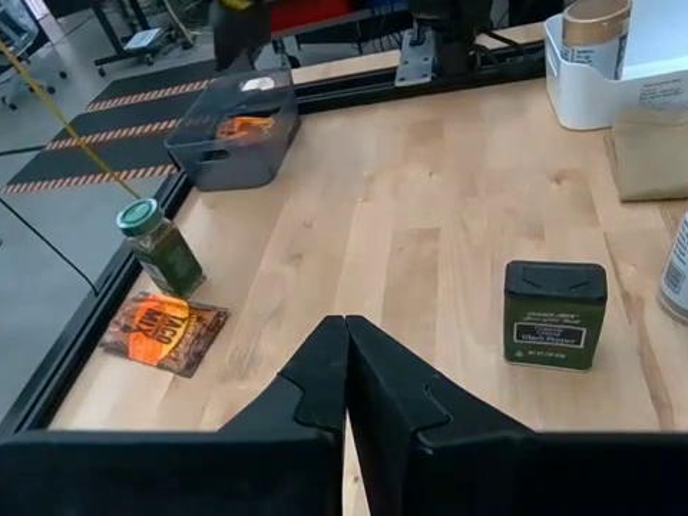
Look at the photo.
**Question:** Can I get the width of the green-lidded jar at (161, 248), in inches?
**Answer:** 1.9 inches

